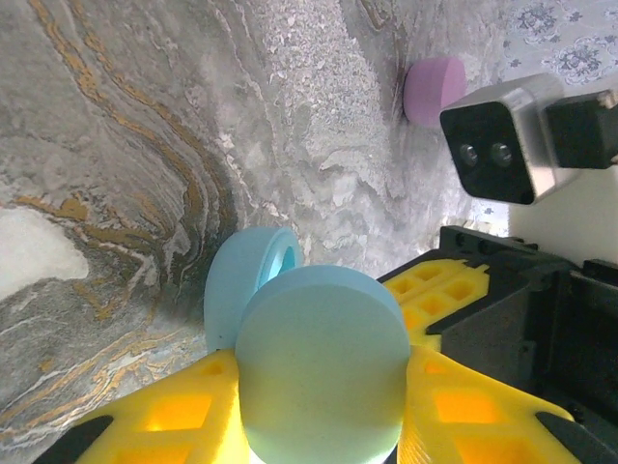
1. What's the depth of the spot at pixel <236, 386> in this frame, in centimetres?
7.4
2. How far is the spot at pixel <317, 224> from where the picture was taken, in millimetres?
166
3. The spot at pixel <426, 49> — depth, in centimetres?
24.4
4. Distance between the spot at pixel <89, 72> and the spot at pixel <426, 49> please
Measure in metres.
0.224
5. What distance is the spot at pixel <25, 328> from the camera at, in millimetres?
73
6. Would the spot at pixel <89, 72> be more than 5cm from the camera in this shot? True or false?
true
